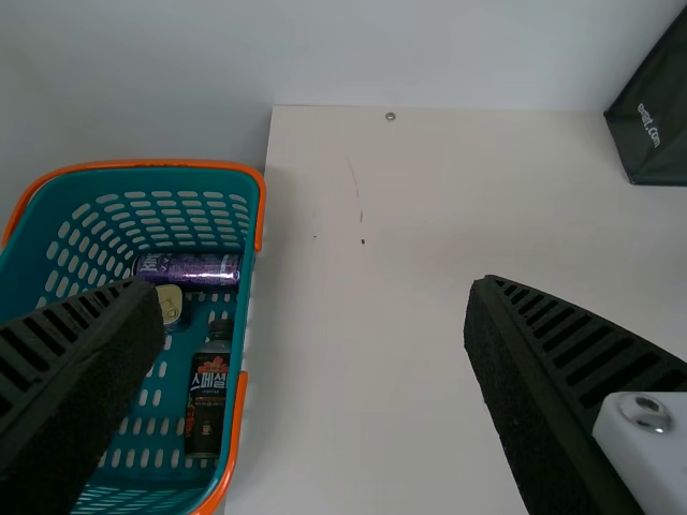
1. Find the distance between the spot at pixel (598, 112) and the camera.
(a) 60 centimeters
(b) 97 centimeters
(a)
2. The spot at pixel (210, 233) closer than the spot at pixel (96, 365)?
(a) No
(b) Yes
(a)
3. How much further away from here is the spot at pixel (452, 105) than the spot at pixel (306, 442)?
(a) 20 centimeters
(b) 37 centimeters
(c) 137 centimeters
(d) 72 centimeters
(a)
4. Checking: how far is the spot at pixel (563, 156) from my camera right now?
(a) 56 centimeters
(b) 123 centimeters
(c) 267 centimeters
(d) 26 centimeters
(a)
